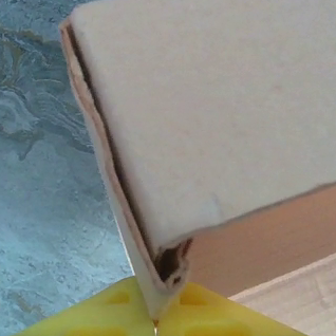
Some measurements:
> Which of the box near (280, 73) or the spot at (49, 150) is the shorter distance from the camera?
The box near (280, 73).
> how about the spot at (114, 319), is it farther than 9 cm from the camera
No.
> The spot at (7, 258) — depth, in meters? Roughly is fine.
0.21 m.
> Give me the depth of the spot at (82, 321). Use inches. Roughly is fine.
3 in.
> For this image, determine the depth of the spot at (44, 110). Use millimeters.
216 mm.
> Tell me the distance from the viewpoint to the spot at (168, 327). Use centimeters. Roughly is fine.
7 cm.
